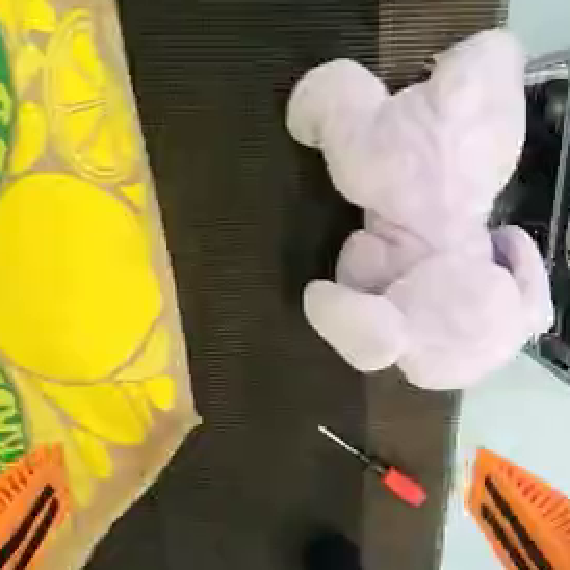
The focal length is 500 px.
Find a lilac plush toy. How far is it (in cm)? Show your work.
Location: (439, 296)
Endpoints: (403, 89), (437, 387)
Apparent size = √((437 - 403)² + (387 - 89)²) = 300 px
True size ≈ 23.3 cm
Distance from the camera = focal length × true size / apparent size = 500 × 23.3 / 300 = 38.8 cm
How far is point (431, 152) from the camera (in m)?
0.37
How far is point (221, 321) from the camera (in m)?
0.55
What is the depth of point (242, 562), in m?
0.67
